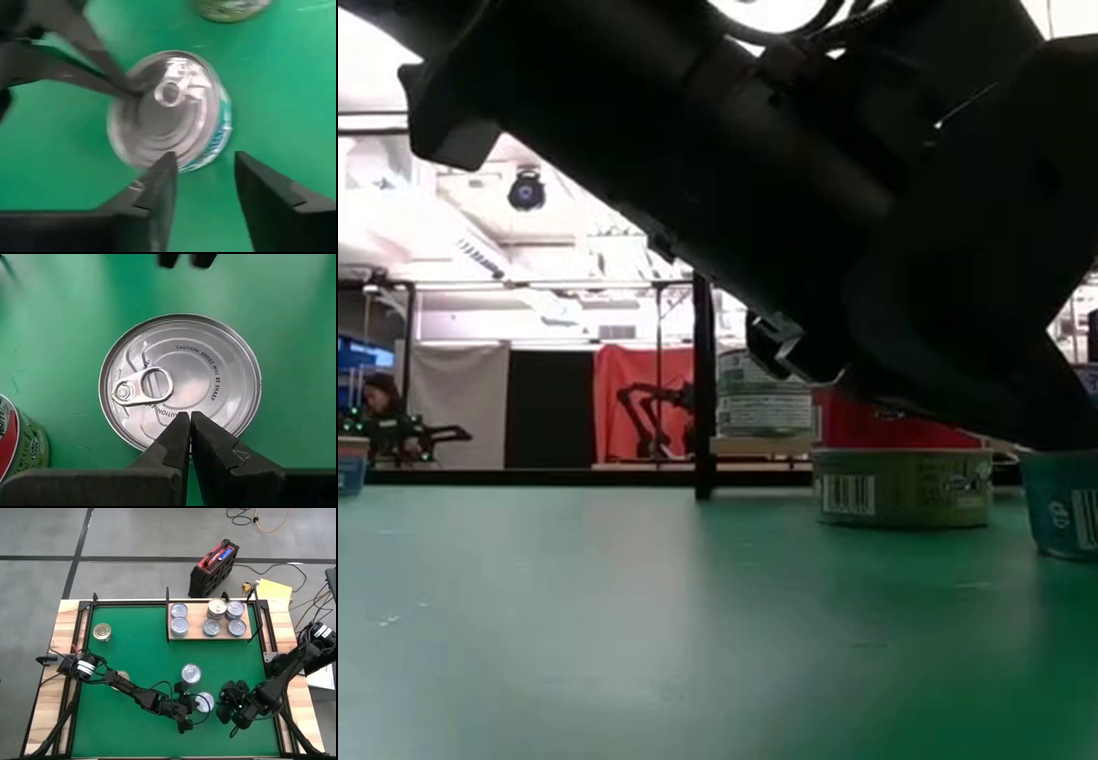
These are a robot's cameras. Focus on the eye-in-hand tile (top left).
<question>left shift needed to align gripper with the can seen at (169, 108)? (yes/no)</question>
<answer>yes</answer>
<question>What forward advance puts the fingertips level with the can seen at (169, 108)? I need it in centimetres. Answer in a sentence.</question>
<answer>For the fingertips to be even with the can seen at (169, 108), the arm must advance 5.6 centimetres.</answer>
